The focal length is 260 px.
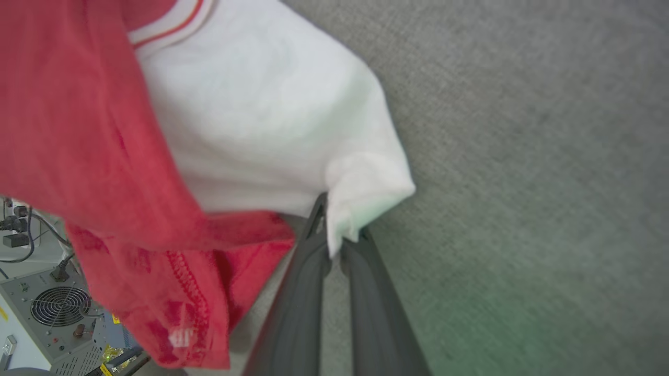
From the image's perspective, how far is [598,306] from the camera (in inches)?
2.68

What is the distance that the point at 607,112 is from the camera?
0.061m

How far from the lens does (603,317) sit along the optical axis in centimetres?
6.7

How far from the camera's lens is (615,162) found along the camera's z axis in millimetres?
61
